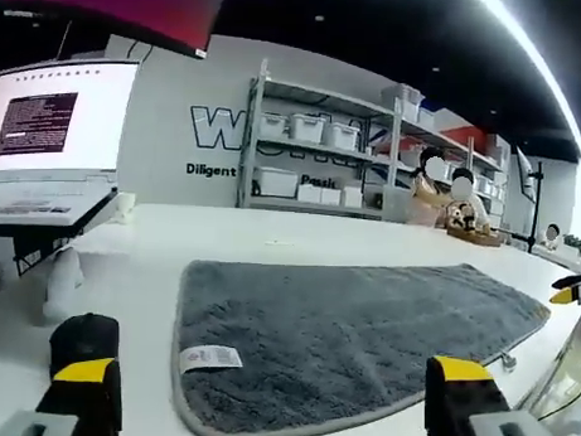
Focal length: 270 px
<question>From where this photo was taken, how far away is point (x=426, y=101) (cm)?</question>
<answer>371.1 cm</answer>
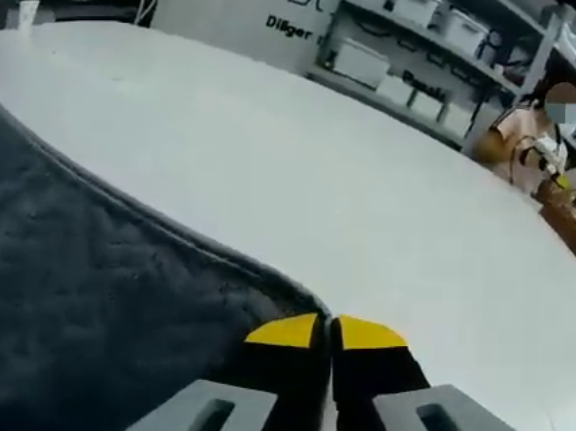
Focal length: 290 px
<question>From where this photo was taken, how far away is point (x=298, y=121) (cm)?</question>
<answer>38.0 cm</answer>
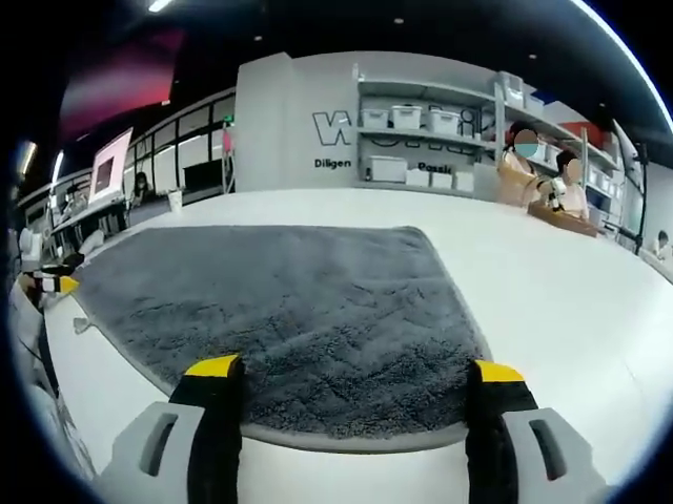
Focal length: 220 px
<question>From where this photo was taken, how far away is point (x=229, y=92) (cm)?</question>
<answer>259.9 cm</answer>
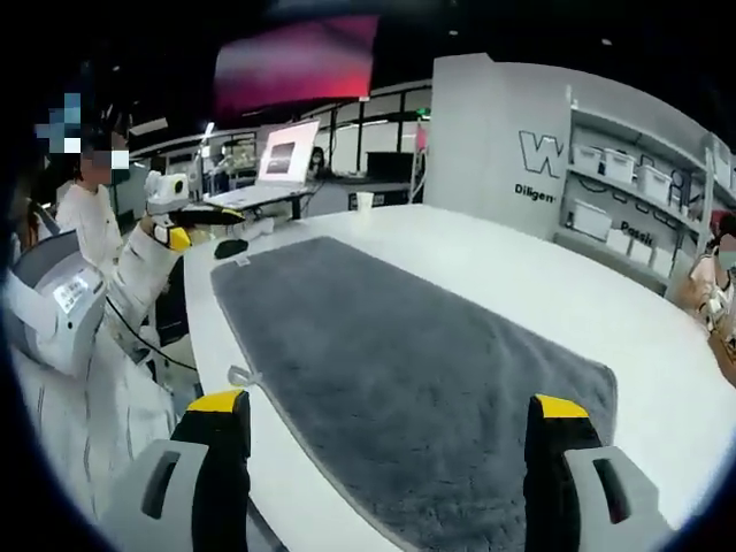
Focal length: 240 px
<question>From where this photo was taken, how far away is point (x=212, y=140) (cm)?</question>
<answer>427.1 cm</answer>
